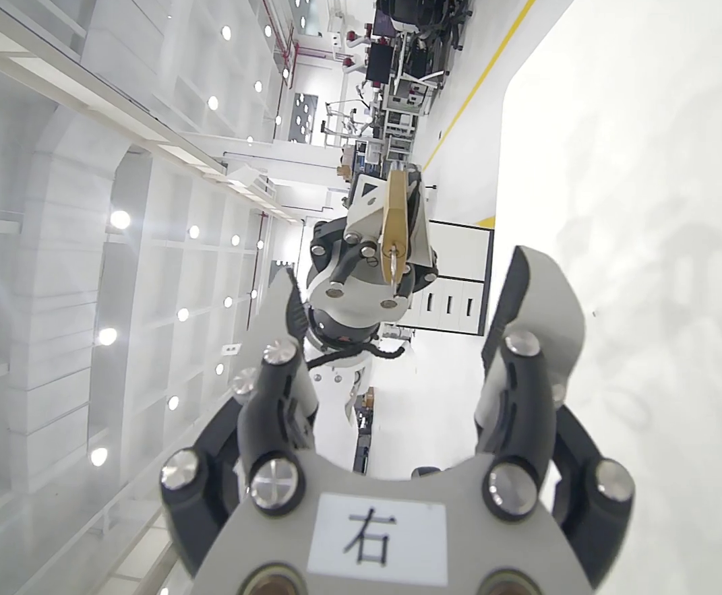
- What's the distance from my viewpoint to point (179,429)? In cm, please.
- ~581.1 centimeters
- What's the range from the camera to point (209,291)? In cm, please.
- ~617.7 centimeters
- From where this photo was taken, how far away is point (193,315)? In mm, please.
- ~5841 millimeters
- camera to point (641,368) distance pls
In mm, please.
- ~217 millimeters
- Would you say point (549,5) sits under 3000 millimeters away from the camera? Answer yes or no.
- yes
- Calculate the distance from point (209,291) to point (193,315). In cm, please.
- ~56.4 centimeters
